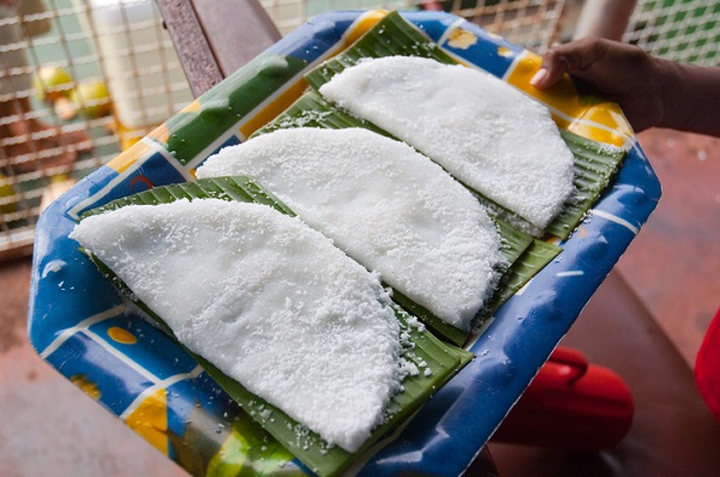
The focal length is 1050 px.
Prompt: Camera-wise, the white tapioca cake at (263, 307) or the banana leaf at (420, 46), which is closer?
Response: the white tapioca cake

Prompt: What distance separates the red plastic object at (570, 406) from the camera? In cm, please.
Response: Depth: 70.9 centimeters.

